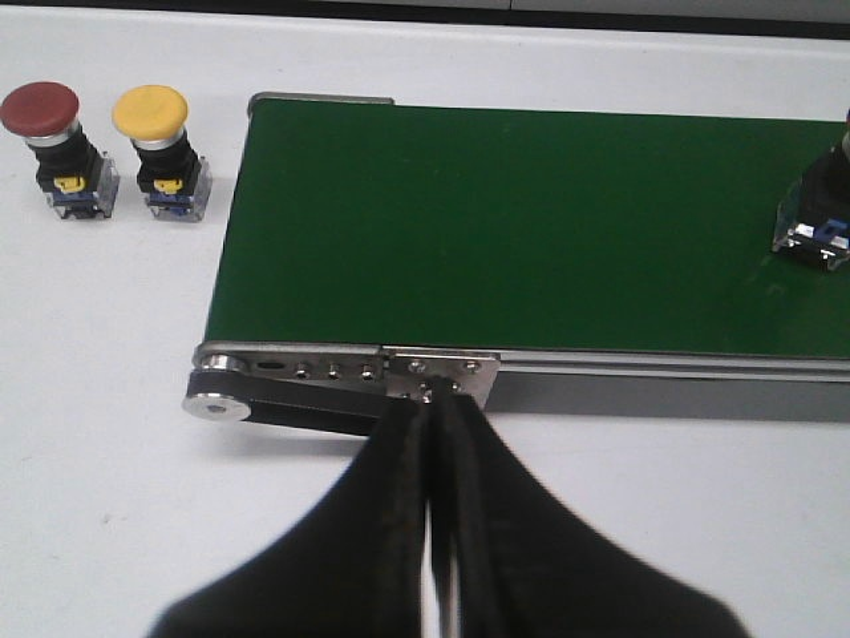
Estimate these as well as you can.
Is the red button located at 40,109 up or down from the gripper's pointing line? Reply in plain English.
In the gripper's frame, pointing straight at the red button located at 40,109 requires the gripper to move up.
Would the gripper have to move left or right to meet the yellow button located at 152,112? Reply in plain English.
To center on the yellow button located at 152,112, the arm must translate left.
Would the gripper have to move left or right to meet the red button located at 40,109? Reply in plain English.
To center on the red button located at 40,109, the arm must translate left.
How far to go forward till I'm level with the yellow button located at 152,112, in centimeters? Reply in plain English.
To be level with the yellow button located at 152,112, the gripper must still advance 25.9 cm.
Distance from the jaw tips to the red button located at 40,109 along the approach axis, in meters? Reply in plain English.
Along where the gripper points, the separation between its tips and the red button located at 40,109 is 0.256 m.
